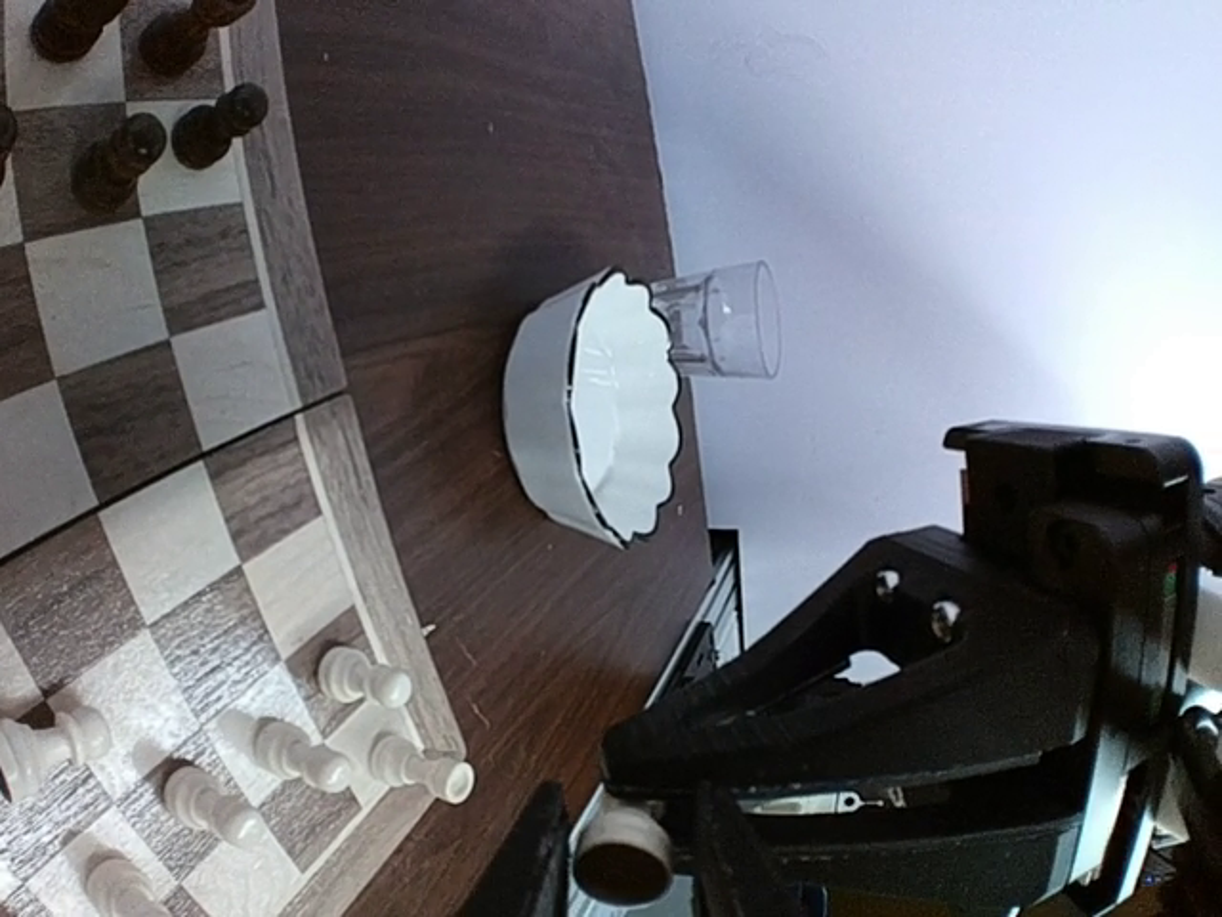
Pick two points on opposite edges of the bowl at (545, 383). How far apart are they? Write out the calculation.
True span ≈ 12.0 cm
Opposite edges: (591, 277), (591, 535)
Span in the image = 535 - 277 = 258 px
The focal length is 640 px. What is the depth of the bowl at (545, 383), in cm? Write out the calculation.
Distance from the camera = focal length · true span / span in the image = 640 · 12.0 / 258 = 29.8 cm
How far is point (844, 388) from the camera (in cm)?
56.1
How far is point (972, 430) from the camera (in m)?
0.12
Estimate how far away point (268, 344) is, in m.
0.15
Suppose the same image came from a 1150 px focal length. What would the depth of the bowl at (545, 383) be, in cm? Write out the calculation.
Distance from the camera = focal length · true span / span in the image = 1150 · 12.0 / 258 = 53.5 cm
